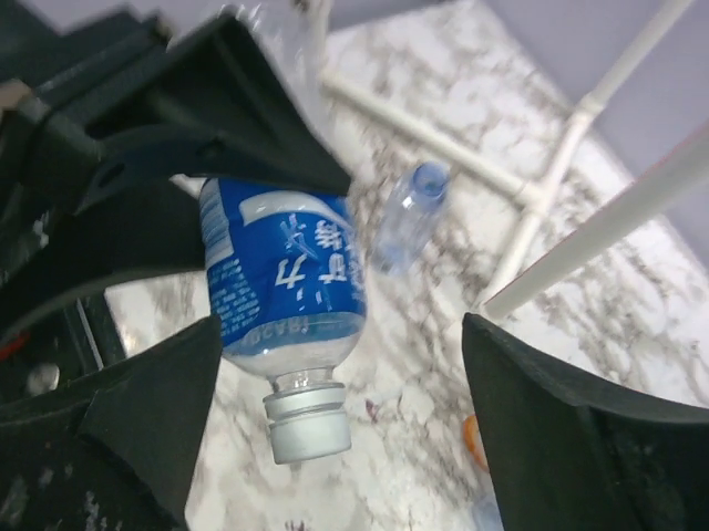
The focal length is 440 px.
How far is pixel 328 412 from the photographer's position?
0.15 meters

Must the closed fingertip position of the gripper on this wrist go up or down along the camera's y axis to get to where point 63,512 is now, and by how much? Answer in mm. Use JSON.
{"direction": "down", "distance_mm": 20}

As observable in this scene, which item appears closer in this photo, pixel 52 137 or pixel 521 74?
pixel 52 137

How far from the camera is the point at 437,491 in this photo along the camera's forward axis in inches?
17.74

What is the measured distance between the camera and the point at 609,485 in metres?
0.06

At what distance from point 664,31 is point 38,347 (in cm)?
79.0

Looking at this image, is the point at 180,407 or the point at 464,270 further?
the point at 464,270

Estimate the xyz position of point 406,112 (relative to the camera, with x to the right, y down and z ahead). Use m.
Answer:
(0.070, -0.229, 0.634)

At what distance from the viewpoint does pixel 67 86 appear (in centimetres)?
10.8

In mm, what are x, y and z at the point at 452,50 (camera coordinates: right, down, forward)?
(152, -352, 695)

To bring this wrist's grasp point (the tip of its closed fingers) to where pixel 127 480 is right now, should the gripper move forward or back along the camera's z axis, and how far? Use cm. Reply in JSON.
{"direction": "back", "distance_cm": 6.2}

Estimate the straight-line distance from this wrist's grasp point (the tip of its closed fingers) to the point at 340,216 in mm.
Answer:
46

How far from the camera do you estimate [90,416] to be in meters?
0.07

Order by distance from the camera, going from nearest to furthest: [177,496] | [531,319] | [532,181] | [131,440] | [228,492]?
1. [131,440]
2. [177,496]
3. [228,492]
4. [531,319]
5. [532,181]

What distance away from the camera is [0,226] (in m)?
0.11

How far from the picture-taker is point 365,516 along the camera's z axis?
0.43 m

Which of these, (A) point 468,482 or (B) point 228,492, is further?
(A) point 468,482

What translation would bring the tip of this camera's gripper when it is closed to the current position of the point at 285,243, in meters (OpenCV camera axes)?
(-0.020, -0.028, 0.003)

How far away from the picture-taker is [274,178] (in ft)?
0.53

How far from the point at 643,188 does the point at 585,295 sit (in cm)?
33.7

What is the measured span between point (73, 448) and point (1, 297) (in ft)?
0.28

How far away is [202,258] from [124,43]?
79 millimetres

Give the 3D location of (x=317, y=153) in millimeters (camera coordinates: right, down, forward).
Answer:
(-16, -46, 172)

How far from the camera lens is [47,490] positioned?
0.07 meters

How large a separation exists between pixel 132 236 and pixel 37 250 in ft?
0.10

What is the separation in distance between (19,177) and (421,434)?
447 mm

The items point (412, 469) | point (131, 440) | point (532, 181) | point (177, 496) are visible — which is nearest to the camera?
point (131, 440)
